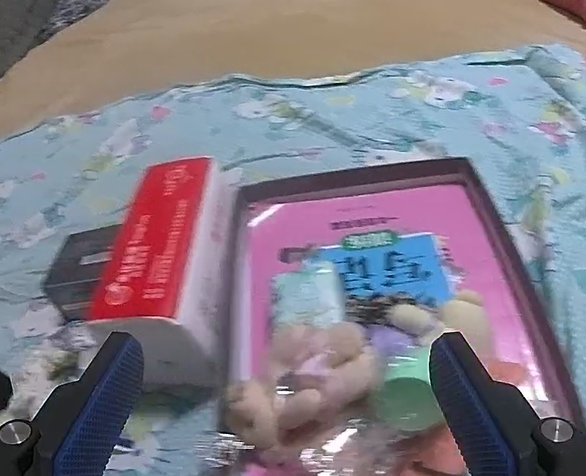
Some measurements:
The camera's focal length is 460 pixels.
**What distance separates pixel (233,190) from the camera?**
427 millimetres

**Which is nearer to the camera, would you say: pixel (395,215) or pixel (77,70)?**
pixel (395,215)

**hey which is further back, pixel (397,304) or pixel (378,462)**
pixel (397,304)

